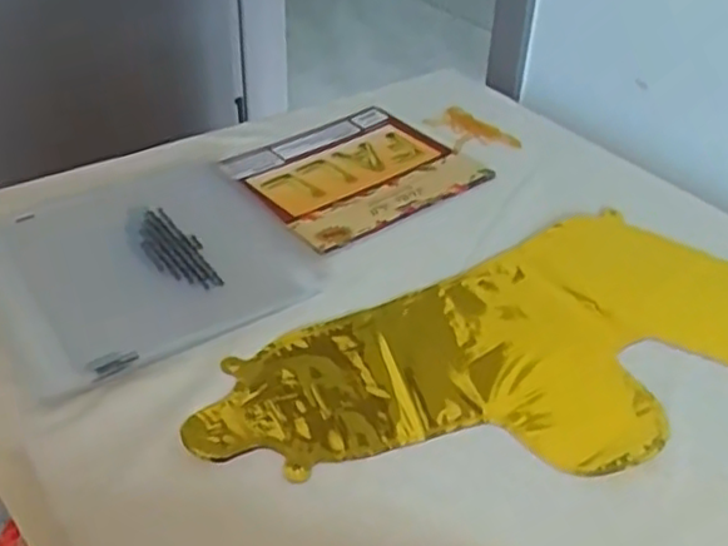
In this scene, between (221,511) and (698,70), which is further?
(698,70)

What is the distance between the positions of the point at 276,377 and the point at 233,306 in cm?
7.0

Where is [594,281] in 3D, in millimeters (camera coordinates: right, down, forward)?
(169, 6, 587)

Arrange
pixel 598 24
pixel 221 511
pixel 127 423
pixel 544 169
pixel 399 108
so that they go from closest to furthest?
pixel 221 511 < pixel 127 423 < pixel 544 169 < pixel 399 108 < pixel 598 24

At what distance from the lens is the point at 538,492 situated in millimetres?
432

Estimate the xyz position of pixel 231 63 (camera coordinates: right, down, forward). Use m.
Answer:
(-0.366, -0.579, 2.197)

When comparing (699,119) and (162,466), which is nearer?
(162,466)

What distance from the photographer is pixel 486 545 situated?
0.408m

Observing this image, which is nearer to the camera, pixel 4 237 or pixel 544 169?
pixel 4 237

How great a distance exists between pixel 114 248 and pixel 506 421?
32.0 cm

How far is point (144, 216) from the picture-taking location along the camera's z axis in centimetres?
63.5

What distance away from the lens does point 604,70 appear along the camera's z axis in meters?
1.053

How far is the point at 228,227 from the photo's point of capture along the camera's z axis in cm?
62.8

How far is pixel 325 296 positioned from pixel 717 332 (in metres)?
0.274

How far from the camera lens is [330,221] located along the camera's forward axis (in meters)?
0.655

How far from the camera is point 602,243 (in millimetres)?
633

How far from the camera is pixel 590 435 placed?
0.462 metres

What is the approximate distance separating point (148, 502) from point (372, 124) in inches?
18.65

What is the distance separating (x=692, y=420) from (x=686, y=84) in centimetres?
70.0

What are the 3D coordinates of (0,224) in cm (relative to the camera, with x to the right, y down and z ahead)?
(-28.8, -3.8, 62.9)

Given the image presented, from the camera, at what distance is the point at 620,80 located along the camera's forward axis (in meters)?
1.058

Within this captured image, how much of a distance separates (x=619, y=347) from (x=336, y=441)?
204mm

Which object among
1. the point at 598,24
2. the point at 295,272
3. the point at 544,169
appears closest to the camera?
the point at 295,272
